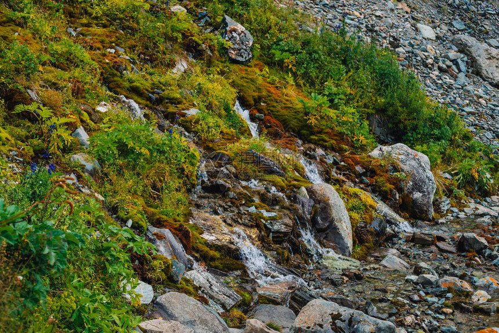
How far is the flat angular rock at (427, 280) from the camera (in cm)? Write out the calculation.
Edge pixels: (417, 279), (437, 280)
True size ≈ 33.3 cm
Size in pixels = √((437 − 417)² + (280 − 279)²) = 20 px
Focal length ≈ 390 px
Depth = focal length × true size ÷ size in pixels = 390 × 33.3 ÷ 20 = 649.3 cm
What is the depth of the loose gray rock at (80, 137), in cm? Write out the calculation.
Edge pixels: (73, 132), (88, 147)
True size ≈ 33.3 cm
Size in pixels = √((88 − 73)² + (147 − 132)²) = 21 px
Depth = focal length × true size ÷ size in pixels = 390 × 33.3 ÷ 21 = 618.4 cm
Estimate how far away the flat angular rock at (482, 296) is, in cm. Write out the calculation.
Edge pixels: (471, 297), (491, 297)
True size ≈ 29.9 cm
Size in pixels = 491 − 471 = 20 px
Depth = focal length × true size ÷ size in pixels = 390 × 29.9 ÷ 20 = 583.0 cm
